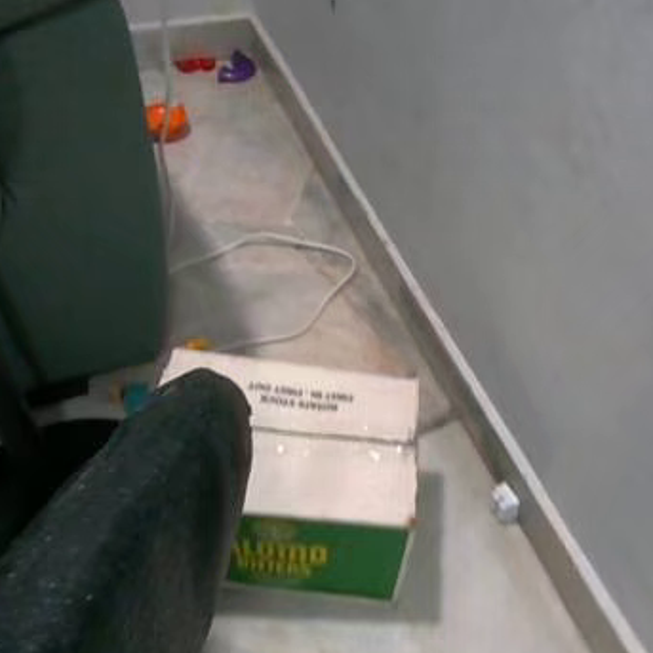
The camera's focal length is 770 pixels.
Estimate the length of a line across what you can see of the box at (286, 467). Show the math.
True size ≈ 24.0 cm
Endpoints: (273, 585), (298, 366)
Apparent size = √((298 - 273)² + (585 - 366)²) = 220 px
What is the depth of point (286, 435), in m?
0.801
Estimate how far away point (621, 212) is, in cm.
60.6
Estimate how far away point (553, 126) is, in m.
0.662
